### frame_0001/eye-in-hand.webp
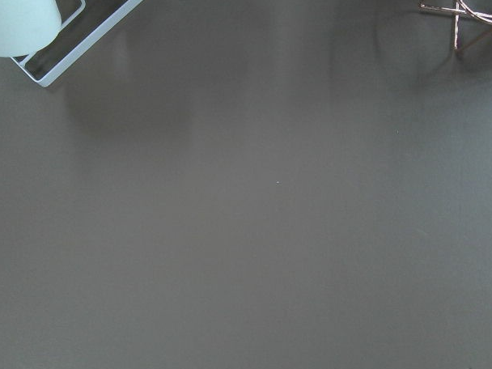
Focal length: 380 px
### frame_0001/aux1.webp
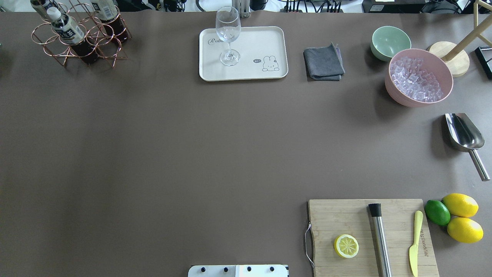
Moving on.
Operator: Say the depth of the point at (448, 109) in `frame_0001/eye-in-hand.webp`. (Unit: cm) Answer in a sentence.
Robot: The scene depth at the point at (448, 109) in `frame_0001/eye-in-hand.webp` is 38.0 centimetres.
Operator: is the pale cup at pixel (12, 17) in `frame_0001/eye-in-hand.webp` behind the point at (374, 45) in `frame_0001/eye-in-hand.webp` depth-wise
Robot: No
